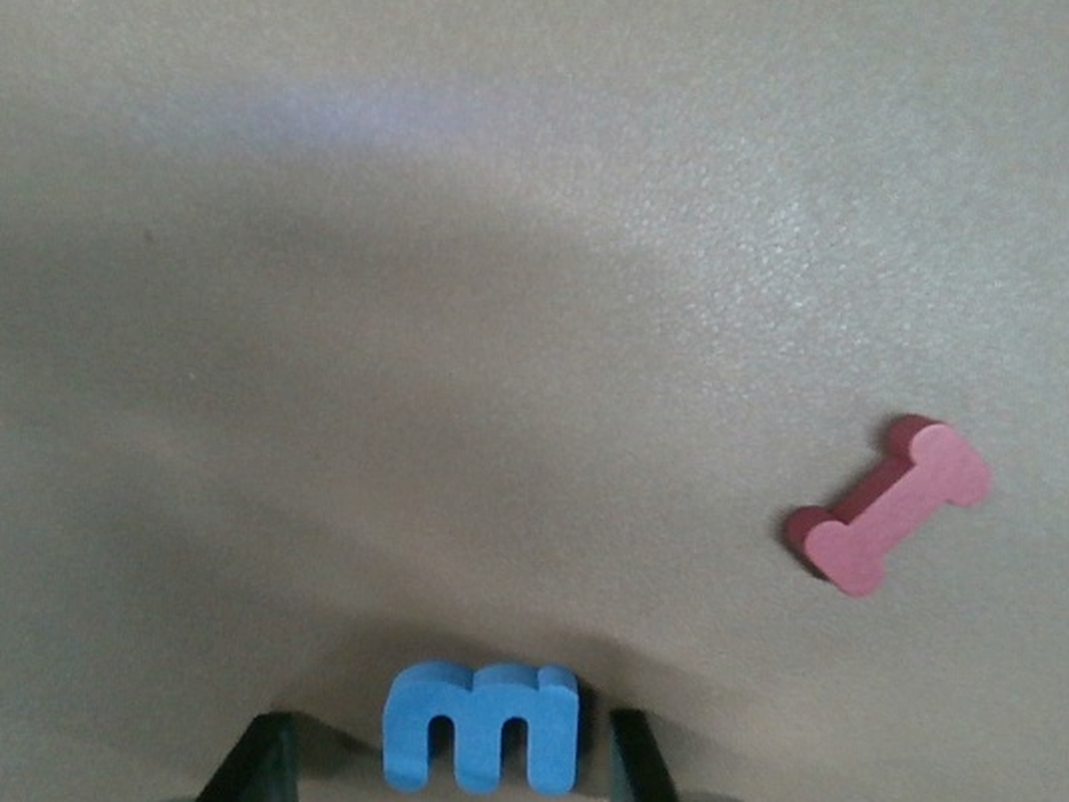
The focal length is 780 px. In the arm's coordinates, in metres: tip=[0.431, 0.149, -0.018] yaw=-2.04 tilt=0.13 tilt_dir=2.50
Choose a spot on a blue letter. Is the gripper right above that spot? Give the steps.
Blue letter: pixel (480, 726)
Where the gripper would land: (450, 742)
Error right in the picture ≈ 0.008 m
Error up in the picture ≈ 0.015 m
Picture right, in the arm's axes = (cos(yaw), sin(yaw)) = (cos(-2.04), sin(-2.04)) = (-0.452, -0.892)
Picture up, in the arm's axes = (-sin(yaw), cos(yaw)) = (0.892, -0.452)
Move = error right · picture right + error up · picture up = 0.008 · (-0.452, -0.892) + 0.015 · (0.892, -0.452) = (0.010, -0.014) m
New position = tip + move = (0.431, 0.149) + (0.010, -0.014) = (0.441, 0.135) m
Distance to move = √(0.010² + (-0.014)²) = 0.017 m
Lined up (within 0.02 m)? 0.017 < 0.02, so yes
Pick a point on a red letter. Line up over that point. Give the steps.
Red letter: pixel (885, 506)
Where the gripper would land: (450, 742)
Error right in the picture ≈ 0.077 m
Error up in the picture ≈ 0.057 m
Picture right, in the arm's axes = (cos(yaw), sin(yaw)) = (cos(-2.04), sin(-2.04)) = (-0.452, -0.892)
Picture up, in the arm's axes = (-sin(yaw), cos(yaw)) = (0.892, -0.452)
Move = error right · picture right + error up · picture up = 0.077 · (-0.452, -0.892) + 0.057 · (0.892, -0.452) = (0.016, -0.094) m
New position = tip + move = (0.431, 0.149) + (0.016, -0.094) = (0.447, 0.055) m
Distance to move = √(0.016² + (-0.094)²) = 0.095 m
Lined up before the move (within 0.02 m)? 0.095 ≥ 0.02, so no
